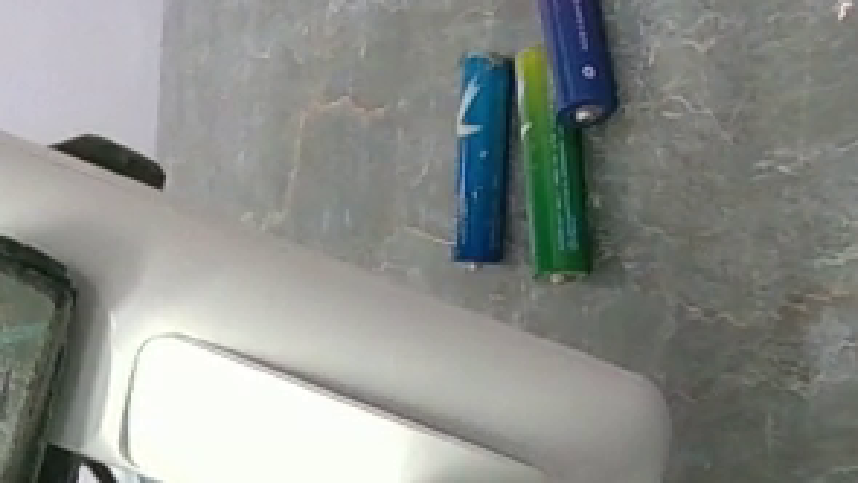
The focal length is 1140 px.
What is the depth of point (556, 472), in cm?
15.2
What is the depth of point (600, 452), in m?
0.15
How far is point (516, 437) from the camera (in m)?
0.15
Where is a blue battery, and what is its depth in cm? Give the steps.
Pixel: (484, 74)
Opposite edges: (478, 263), (486, 57)
Size in the image = sqrt((486 - 478)^2 + (263 - 57)^2) = 206 px
Real size: about 4.1 cm
Depth = focal length * real size / size in the image = 1140 * 4.1 / 206 = 22.7 cm
